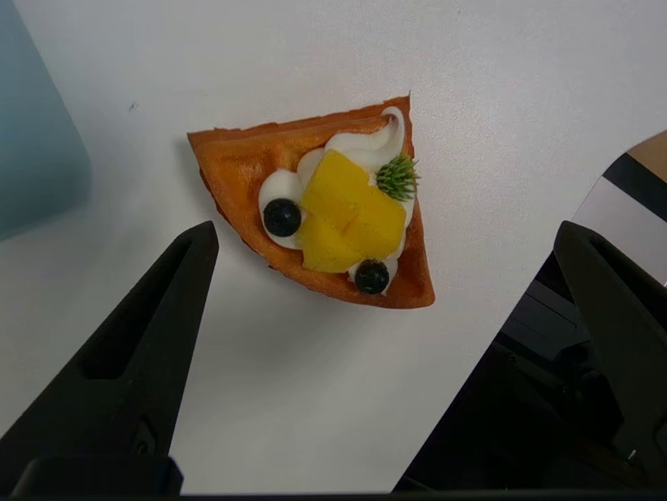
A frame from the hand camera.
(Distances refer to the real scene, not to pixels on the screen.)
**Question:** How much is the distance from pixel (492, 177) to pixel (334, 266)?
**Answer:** 9.6 centimetres

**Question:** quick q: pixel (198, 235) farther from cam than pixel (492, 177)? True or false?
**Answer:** false

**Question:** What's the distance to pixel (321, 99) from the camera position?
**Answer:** 19.3 centimetres

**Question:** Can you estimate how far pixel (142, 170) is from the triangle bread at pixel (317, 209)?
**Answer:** 8.7 centimetres

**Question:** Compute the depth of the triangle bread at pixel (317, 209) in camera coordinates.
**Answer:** 15.0 centimetres

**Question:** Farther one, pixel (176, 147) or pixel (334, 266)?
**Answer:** pixel (176, 147)

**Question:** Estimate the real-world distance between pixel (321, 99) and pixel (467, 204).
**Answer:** 8.1 centimetres

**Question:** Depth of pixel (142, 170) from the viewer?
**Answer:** 19.1 centimetres

